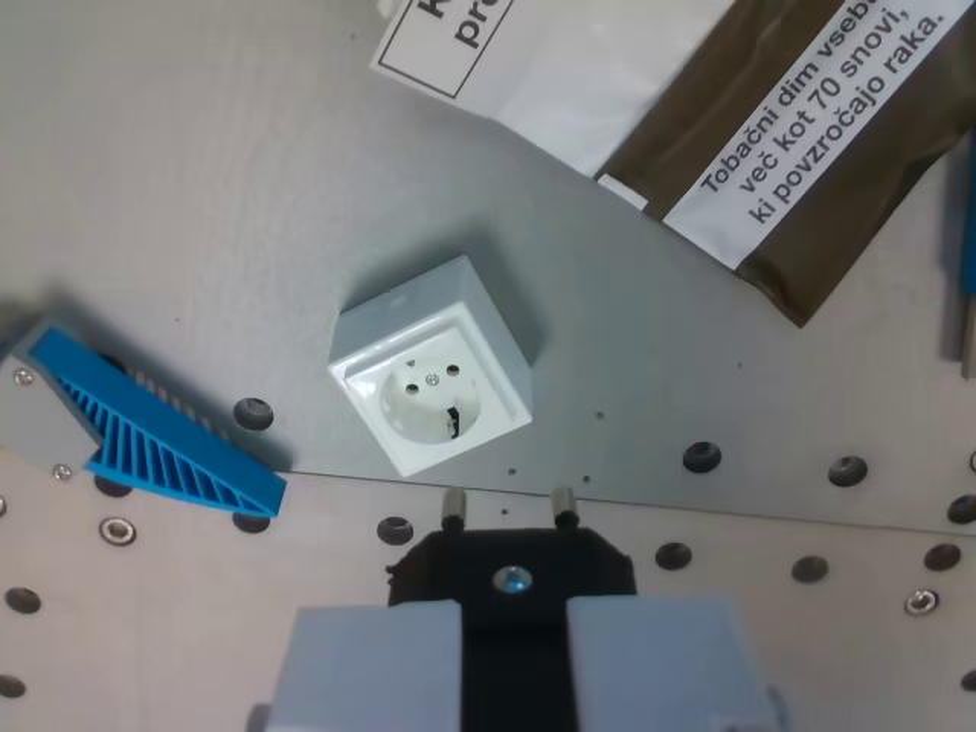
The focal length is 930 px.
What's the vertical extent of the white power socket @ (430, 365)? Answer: It stands 5.2 centimeters high.
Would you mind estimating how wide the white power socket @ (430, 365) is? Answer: I'd put it at 7.0 centimeters.
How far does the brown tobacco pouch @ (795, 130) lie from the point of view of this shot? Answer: 34.9 centimeters or so.
